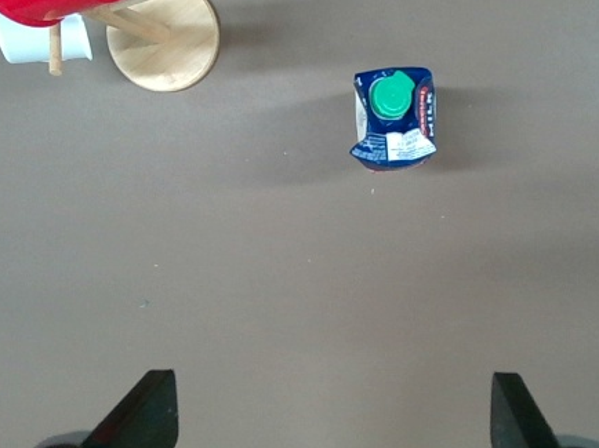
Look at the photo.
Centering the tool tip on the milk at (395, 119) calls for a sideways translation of 31 millimeters to the right.
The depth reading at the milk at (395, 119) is 406 millimeters.
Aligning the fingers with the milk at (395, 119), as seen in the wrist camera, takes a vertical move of 104 millimeters up.
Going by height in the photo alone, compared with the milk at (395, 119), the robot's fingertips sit lower.
